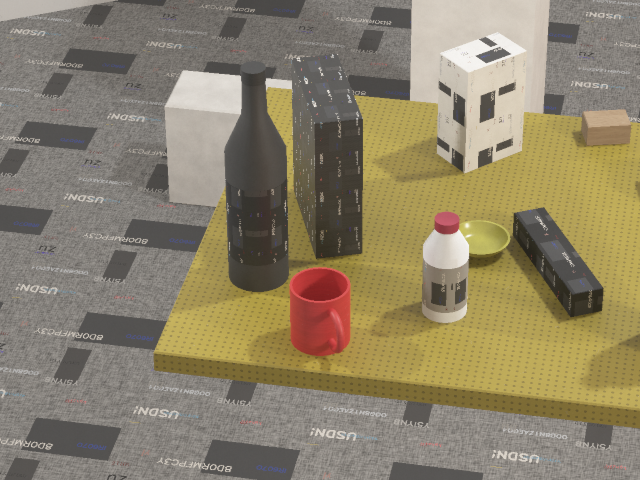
The straight-line distance between the box at 558,262 and the mug at 320,311 is 0.3 meters.
The camera sees the bottle at 256,191 at a depth of 2.7 meters.
The real-world distance between the bottle at 256,191 and the spot at 503,143 is approximately 0.5 meters.
In this photo, of the block at 606,127 and the mug at 320,311, the more distant one is the block.
The z-distance from the camera to the spot at 207,85 is 4.6 meters.
By my estimate, the spot at 557,266 is 2.8 meters from the camera.
The distance between the lens and the box at 558,262 is 2.8 meters.
